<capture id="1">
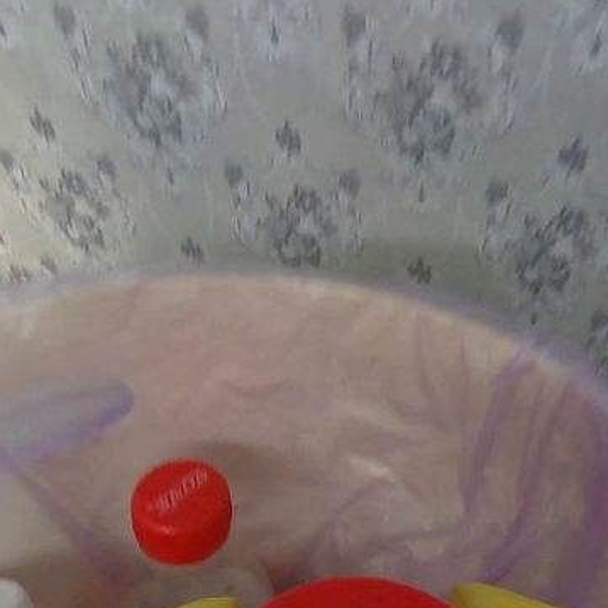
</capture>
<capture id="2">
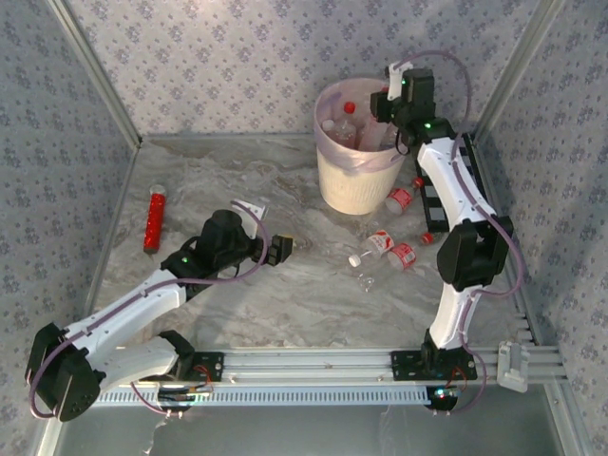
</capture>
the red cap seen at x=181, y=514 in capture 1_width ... 29 mm
